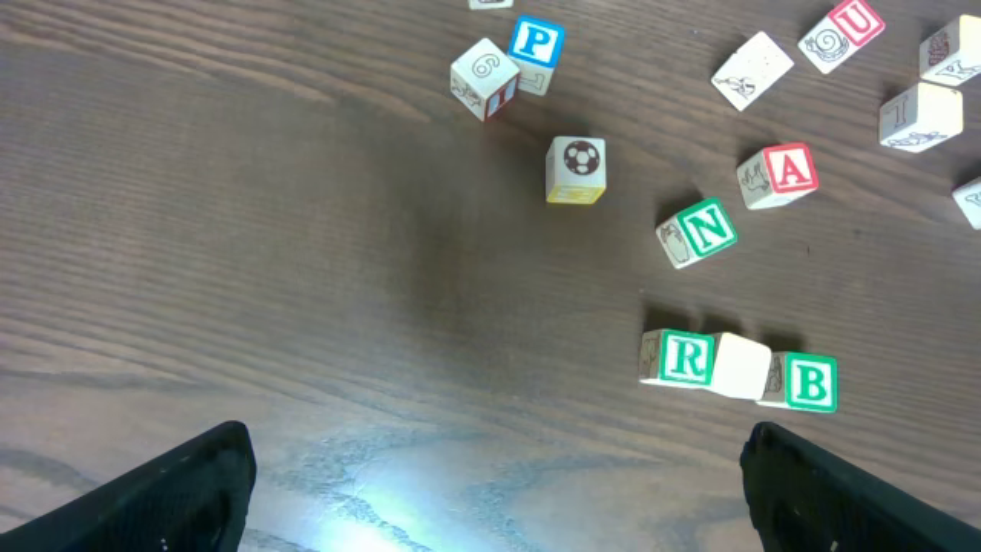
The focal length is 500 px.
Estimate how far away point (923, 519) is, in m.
0.061
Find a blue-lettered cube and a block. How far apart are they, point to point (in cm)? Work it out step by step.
Blue-lettered cube: at (537, 39), depth ≈ 29.7 cm
Block: at (754, 68), depth ≈ 30.7 cm
Offset in the image plane ≈ 13.7 cm
Depth offset = 30.7 - 29.7 = 1.0 cm
Distance = sqrt(offset in the image plane^2 + depth offset^2) = sqrt(13.7^2 + 1.0^2) = 13.7 cm
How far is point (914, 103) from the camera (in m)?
0.314
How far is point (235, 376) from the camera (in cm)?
27.6
